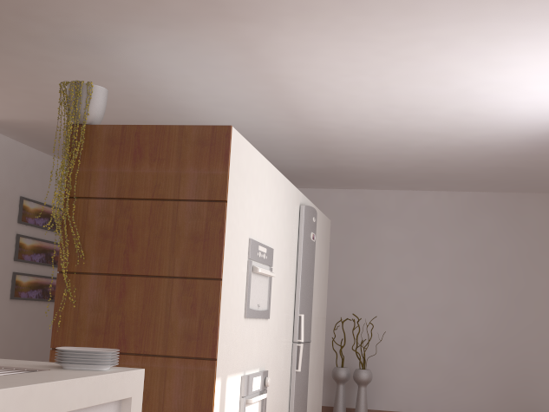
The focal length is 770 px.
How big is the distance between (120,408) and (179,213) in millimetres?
1325

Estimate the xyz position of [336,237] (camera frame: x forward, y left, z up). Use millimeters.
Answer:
(8567, -698, -349)

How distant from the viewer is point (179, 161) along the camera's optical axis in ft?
13.2

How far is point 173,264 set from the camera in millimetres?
3955

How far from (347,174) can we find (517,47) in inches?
151

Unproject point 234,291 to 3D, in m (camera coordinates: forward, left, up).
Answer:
(4.14, 0.21, -0.46)

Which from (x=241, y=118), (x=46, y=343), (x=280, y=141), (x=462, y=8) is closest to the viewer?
(x=462, y=8)

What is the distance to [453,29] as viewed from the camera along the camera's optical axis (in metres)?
3.84

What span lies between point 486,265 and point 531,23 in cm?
483

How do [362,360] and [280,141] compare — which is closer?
[280,141]

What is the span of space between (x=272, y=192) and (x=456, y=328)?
396 centimetres

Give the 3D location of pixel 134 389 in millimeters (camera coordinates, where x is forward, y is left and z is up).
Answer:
(2908, 528, -692)

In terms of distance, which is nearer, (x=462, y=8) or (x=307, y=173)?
(x=462, y=8)

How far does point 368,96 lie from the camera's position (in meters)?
5.06

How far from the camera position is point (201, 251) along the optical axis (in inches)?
155

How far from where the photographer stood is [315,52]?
430 cm

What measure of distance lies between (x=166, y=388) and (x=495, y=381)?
5097mm

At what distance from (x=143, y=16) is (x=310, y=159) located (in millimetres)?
3402

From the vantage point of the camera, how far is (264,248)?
477 cm

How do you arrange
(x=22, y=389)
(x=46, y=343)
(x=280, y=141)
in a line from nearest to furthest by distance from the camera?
(x=22, y=389)
(x=280, y=141)
(x=46, y=343)

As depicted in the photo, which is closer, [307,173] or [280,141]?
[280,141]

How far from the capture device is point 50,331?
7.78 meters

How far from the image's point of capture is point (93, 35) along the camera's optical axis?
167 inches
